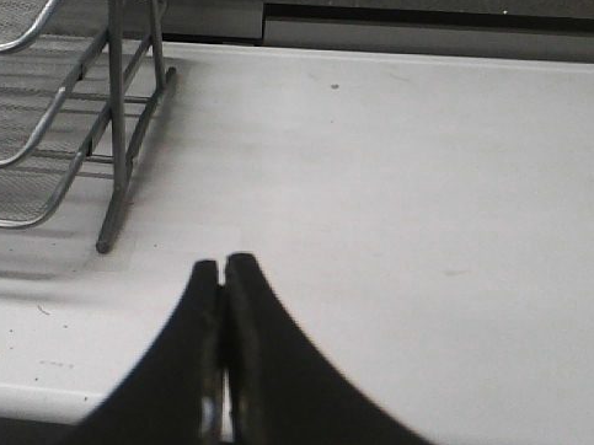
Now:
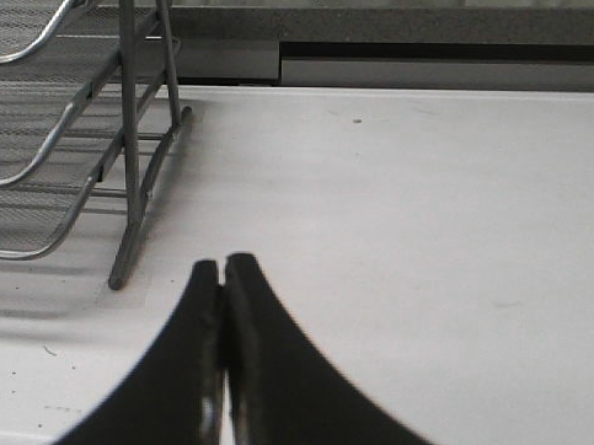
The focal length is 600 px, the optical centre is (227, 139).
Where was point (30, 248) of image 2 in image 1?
[24, 218]
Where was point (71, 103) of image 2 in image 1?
[63, 87]
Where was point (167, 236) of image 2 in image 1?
[151, 201]
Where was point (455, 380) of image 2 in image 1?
[404, 344]
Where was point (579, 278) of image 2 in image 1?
[524, 251]
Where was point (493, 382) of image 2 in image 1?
[436, 346]
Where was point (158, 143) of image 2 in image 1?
[143, 106]
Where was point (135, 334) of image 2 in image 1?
[121, 297]
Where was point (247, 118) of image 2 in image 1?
[230, 80]
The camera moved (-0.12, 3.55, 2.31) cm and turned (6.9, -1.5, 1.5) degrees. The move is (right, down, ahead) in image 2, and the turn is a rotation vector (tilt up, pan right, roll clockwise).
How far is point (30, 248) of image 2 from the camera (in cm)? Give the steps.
Same point in image 1: (24, 218)
Lens distortion: small
Without the rotation = (24, 218) rotated by (-6.9, 1.5, -1.5) degrees = (40, 297)
Disparity in y = 297 - 248 = 49 px
Pixels from centre = 297 - 139 = 158 px
Depth = (focal length * move down - pixels from centre * move ahead) / disparity = (600 * 3.55 - 158 * 2.31) / 49 = (2130 - 364.98) / 49 = 1765.02 / 49 = 36.0 cm
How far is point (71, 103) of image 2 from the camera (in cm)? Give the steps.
Same point in image 1: (63, 87)
Lens distortion: small
Without the rotation = (63, 87) rotated by (-6.9, 1.5, -1.5) degrees = (80, 164)
Disparity in y = 164 - 103 = 61 px
Pixels from centre = 164 - 139 = 25 px
Depth = (focal length * move down - pixels from centre * move ahead) / disparity = (600 * 3.55 - 25 * 2.31) / 61 = (2130 - 57.75) / 61 = 2072.25 / 61 = 34.0 cm
